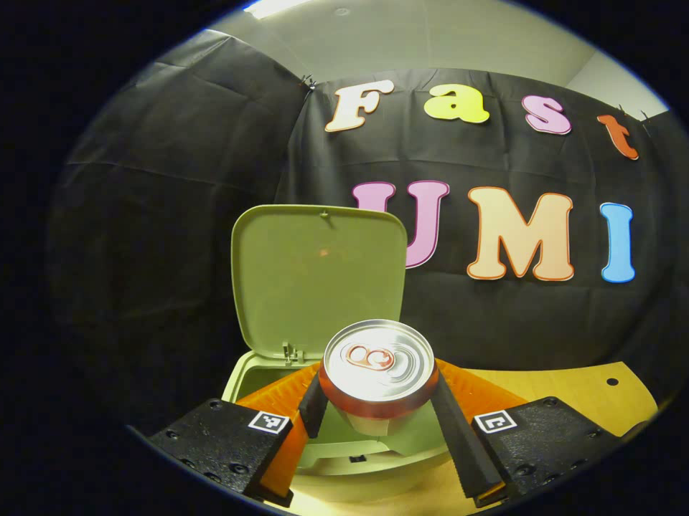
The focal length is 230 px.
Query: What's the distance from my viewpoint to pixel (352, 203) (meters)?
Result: roughly 0.777 m
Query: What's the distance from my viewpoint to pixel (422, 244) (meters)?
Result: roughly 0.662 m
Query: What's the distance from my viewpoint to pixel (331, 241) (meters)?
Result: roughly 0.247 m
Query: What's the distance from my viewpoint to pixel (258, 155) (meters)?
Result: roughly 0.777 m
